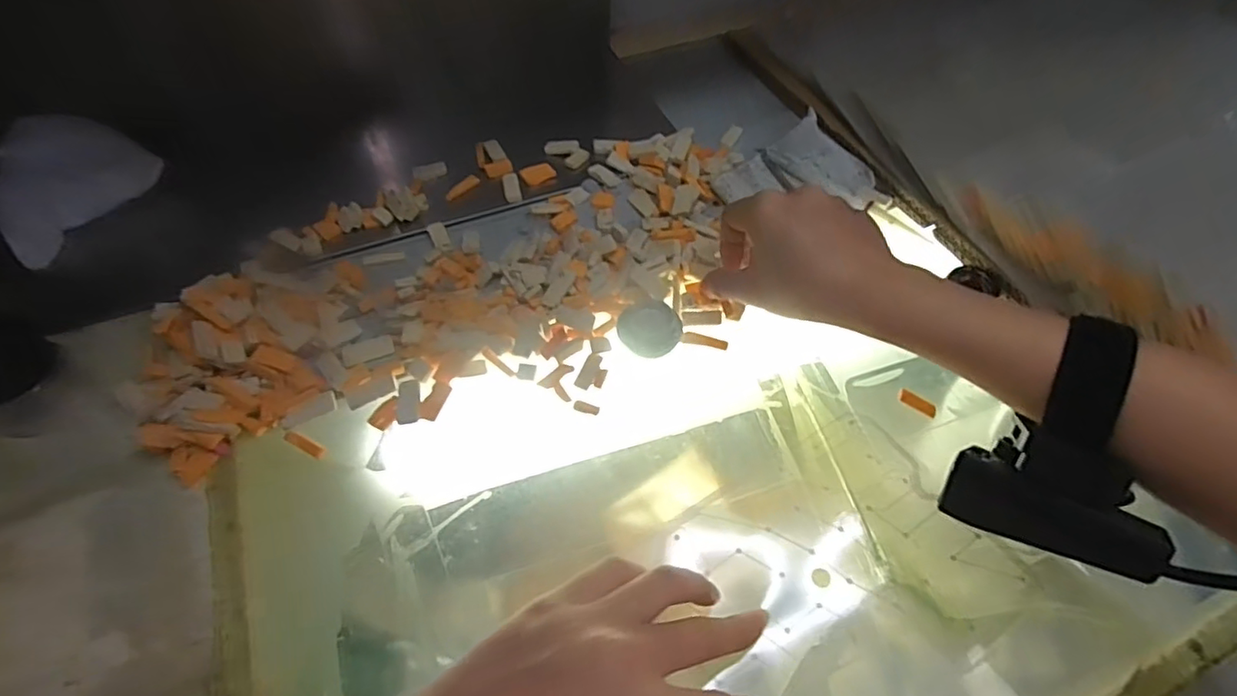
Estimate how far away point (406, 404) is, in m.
0.322
